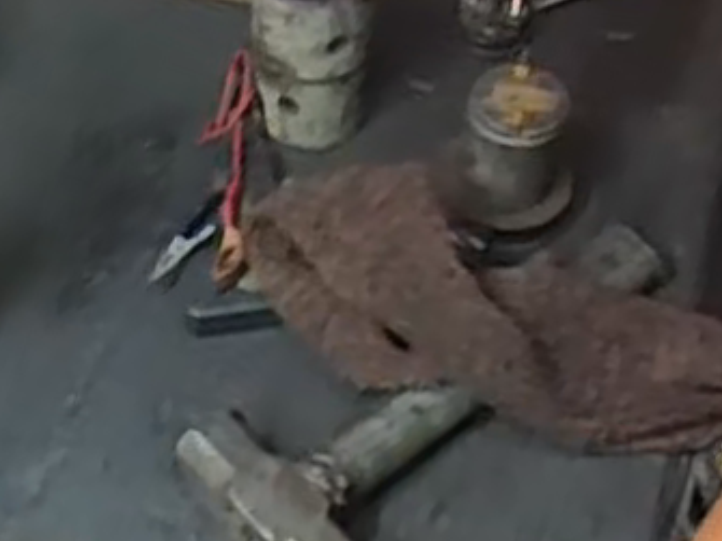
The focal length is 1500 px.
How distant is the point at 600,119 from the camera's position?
33.40 inches

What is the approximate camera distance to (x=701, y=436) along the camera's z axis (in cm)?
73.9

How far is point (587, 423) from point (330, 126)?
243mm

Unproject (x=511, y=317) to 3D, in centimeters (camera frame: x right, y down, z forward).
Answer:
(7.1, 2.2, 71.0)

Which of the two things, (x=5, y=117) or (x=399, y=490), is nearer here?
(x=399, y=490)

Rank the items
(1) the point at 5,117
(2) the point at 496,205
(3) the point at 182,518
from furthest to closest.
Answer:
(1) the point at 5,117, (2) the point at 496,205, (3) the point at 182,518

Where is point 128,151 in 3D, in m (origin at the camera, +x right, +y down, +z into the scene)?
(-0.140, -0.071, 0.898)

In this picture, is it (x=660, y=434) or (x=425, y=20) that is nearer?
(x=660, y=434)

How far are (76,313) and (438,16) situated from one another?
1.024 feet

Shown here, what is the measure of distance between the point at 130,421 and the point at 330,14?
237 mm

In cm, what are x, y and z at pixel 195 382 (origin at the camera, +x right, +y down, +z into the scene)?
(-8.5, 5.7, 76.1)

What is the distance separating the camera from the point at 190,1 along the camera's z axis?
3.106 ft

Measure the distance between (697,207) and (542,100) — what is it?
0.390 ft

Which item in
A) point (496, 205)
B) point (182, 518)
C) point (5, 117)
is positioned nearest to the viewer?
point (182, 518)

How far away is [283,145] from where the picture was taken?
0.85 m

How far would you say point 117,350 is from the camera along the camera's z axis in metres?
0.77

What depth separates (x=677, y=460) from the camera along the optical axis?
0.74 metres

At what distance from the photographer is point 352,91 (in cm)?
84.5

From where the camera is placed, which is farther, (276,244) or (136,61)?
(136,61)

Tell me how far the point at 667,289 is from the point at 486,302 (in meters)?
0.16

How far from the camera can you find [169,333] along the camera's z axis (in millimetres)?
771

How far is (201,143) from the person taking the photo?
2.792ft

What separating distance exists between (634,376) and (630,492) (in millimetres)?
57
